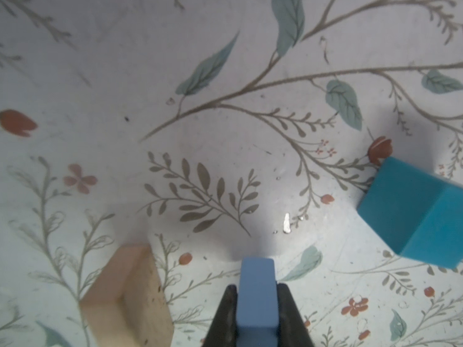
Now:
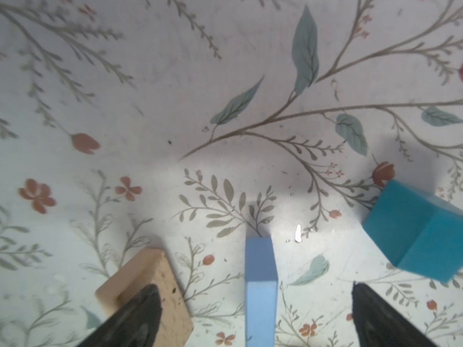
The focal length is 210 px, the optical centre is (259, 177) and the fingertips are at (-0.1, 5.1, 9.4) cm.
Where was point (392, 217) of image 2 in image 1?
[392, 199]
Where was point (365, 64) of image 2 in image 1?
[359, 17]
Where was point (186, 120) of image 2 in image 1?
[146, 91]
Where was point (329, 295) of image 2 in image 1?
[323, 288]
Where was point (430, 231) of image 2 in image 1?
[437, 212]
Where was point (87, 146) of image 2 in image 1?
[20, 127]
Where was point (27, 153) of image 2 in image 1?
out of view
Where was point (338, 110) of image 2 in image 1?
[329, 76]
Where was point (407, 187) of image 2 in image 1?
[408, 165]
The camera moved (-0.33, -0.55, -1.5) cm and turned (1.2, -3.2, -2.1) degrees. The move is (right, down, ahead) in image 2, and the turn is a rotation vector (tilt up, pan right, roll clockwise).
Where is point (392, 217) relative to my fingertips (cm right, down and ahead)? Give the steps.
Match in image 1: (392, 199)
Lens distortion: small
With the camera's turn undone = (392, 199) rotated by (-1.2, 3.2, 2.1) degrees = (408, 210)
Shift in x = 408 − 392 = 16 px
Pixels from centre = 408 − 259 = 149 px
Depth = (focal length × move right − pixels from centre × move ahead) ÷ shift = (210 × (-0.33) − 149 × (-1.5)) ÷ 16 = (-69.3 − (-223.5)) ÷ 16 = 154.2 ÷ 16 = 9.6 cm
Right of the camera ≈ 6.1 cm
Down from the camera ≈ 1.7 cm
Offset = (right, down, depth) − fingertips = (6.1, 1.7, 9.6) − (-0.1, 5.1, 9.4) = (6.2, -3.4, 0.2) cm
If I closed now, would that point be between the fingertips? no
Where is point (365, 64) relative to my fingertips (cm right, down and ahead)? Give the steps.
Match in image 1: (359, 17)
Lens distortion: small
With the camera's turn undone = (359, 17) rotated by (-1.2, 3.2, 2.1) degrees = (378, 23)
Shift in y = 23 − 64 = -41 px
Pixels from centre = 23 − 177 = -154 px
Depth = (focal length × move down − pixels from centre × move ahead) ÷ shift = (210 × (-0.55) − (-154) × (-1.5)) ÷ (-41) = (-115.5 − 231) ÷ (-41) = -346.5 ÷ (-41) = 8.5 cm
Right of the camera ≈ 4.3 cm
Down from the camera ≈ -4.3 cm
Offset = (right, down, depth) − fingertips = (4.3, -4.3, 8.5) − (-0.1, 5.1, 9.4) = (4.4, -9.4, -0.9) cm
If I closed now, would that point be between the fingertips? no
